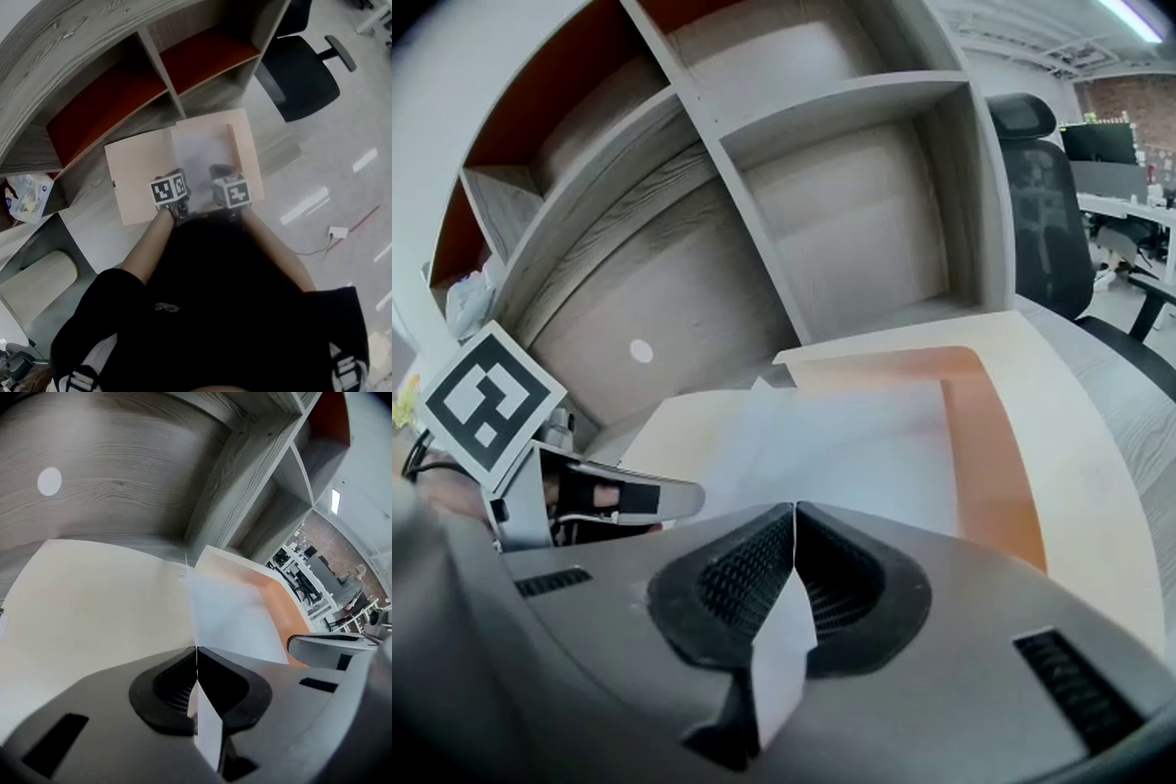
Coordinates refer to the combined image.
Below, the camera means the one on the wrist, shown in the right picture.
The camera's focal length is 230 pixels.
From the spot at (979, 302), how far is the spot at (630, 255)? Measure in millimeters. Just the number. 525
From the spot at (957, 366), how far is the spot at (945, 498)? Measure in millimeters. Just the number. 101
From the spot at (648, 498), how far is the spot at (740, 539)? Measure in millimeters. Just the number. 92
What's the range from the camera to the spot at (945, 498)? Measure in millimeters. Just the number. 130
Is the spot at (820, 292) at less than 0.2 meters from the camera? no
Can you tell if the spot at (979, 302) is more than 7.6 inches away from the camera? yes
